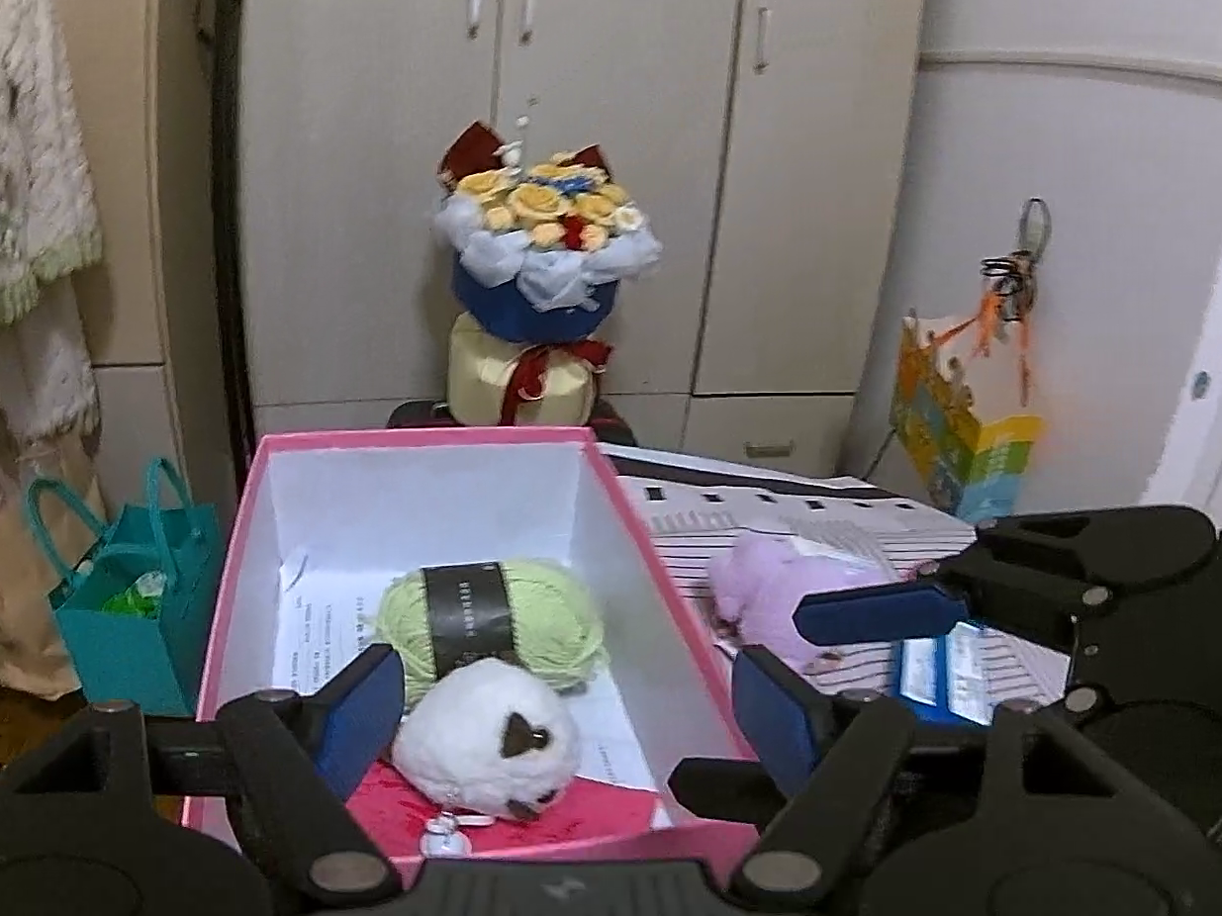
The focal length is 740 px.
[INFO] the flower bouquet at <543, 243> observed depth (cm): 77.1
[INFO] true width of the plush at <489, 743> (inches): 3.0
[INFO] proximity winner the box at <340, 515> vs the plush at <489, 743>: plush
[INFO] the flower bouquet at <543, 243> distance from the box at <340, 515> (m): 0.439
